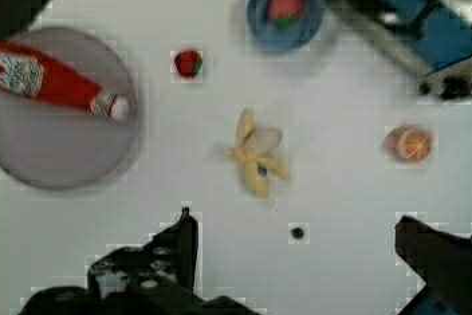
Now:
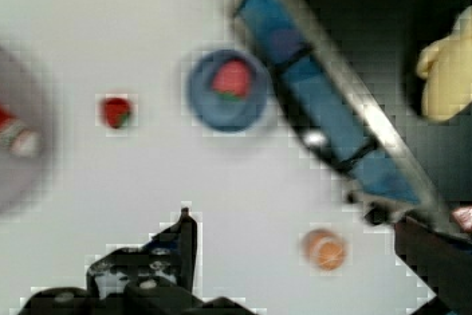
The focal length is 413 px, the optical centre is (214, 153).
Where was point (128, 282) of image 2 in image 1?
on the gripper
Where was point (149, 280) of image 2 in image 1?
on the gripper
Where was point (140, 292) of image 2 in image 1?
on the gripper
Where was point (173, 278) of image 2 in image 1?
on the gripper
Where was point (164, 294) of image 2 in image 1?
on the gripper
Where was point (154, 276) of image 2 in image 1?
on the gripper
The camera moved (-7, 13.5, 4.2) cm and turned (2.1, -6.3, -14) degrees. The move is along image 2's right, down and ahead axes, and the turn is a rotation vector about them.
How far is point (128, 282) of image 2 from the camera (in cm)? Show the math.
In image 1: it moves with the camera, so can't triangulate
Depth ≈ 10.6 cm
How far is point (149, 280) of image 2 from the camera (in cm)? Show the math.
In image 1: it moves with the camera, so can't triangulate
Depth ≈ 10.3 cm
